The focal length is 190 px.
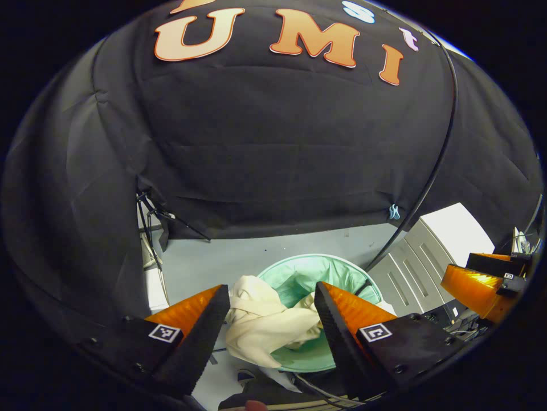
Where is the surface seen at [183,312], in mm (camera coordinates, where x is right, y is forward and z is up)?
(-59, 89, -79)

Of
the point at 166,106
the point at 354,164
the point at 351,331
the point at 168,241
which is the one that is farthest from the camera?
the point at 168,241

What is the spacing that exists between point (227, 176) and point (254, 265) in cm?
49.4

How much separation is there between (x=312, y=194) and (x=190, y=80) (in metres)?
0.756

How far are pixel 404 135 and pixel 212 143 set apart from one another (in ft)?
2.715

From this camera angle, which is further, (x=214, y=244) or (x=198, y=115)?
(x=214, y=244)

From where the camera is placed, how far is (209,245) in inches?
36.13

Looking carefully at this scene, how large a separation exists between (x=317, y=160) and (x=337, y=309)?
2.300ft

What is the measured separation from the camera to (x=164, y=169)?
0.678m

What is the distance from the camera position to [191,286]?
28.10 inches

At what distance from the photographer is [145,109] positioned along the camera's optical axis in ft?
1.565

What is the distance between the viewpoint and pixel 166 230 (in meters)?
0.873

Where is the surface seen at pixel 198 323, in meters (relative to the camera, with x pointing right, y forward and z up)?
(-0.043, 0.078, -0.078)

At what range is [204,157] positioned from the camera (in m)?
0.678

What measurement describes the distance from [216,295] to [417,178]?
107.3cm

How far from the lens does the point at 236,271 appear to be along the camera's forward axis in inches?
31.91

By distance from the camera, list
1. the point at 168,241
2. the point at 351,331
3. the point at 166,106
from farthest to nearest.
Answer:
1. the point at 168,241
2. the point at 166,106
3. the point at 351,331

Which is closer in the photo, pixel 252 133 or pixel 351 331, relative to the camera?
pixel 351 331

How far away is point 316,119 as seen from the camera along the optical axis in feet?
1.975

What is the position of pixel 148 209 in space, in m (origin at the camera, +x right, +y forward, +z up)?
(-0.592, 0.717, -0.018)

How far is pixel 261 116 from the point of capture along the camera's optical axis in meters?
0.589

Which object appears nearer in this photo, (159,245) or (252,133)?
(252,133)

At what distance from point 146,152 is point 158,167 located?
0.327ft
